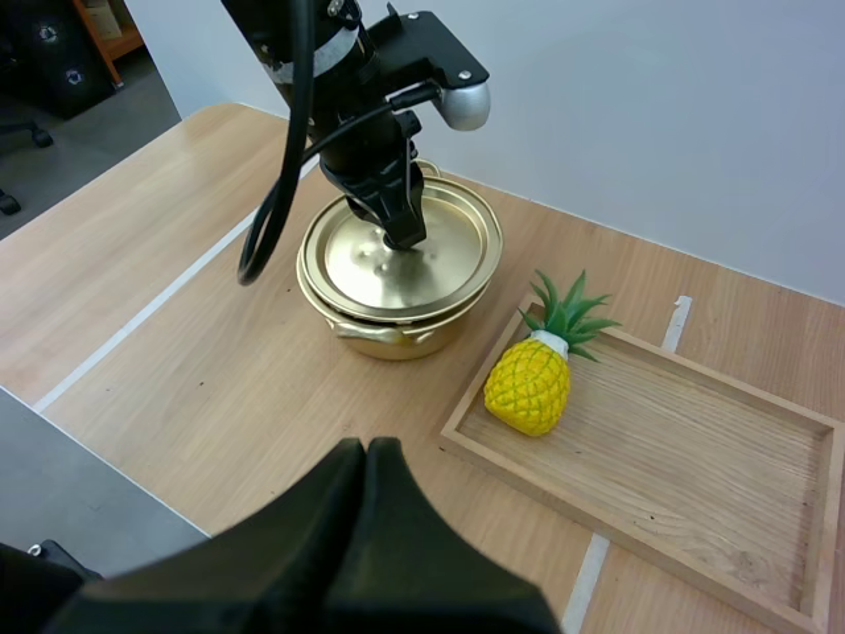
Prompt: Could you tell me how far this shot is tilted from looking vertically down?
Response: approx. 38°

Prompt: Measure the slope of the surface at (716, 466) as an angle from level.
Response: approx. 1°

